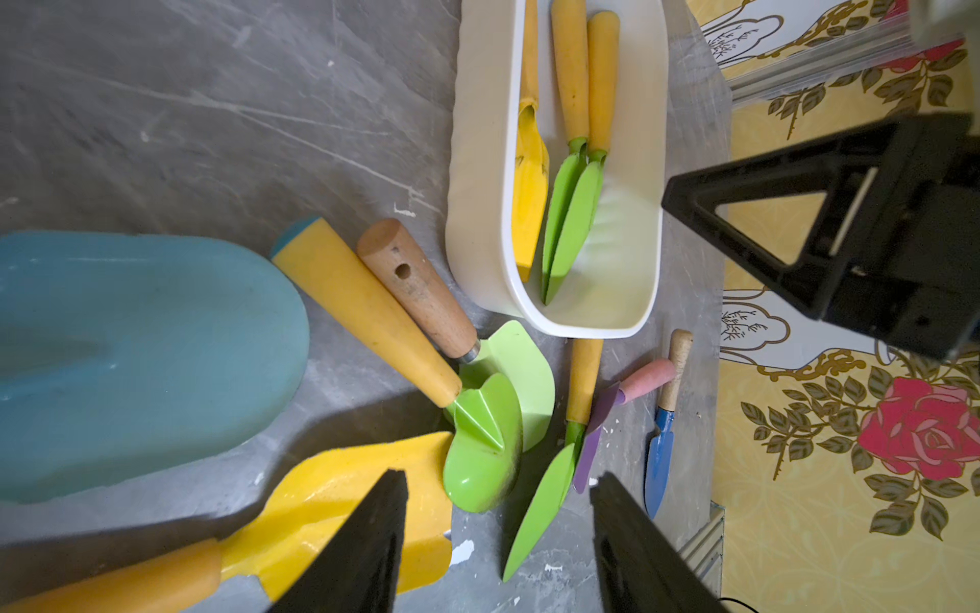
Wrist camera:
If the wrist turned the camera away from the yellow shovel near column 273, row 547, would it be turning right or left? Right.
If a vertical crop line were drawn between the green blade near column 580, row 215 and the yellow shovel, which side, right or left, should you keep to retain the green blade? Right.
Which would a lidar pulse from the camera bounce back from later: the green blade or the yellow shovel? The green blade.
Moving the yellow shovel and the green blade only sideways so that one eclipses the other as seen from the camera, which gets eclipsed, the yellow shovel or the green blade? The green blade.
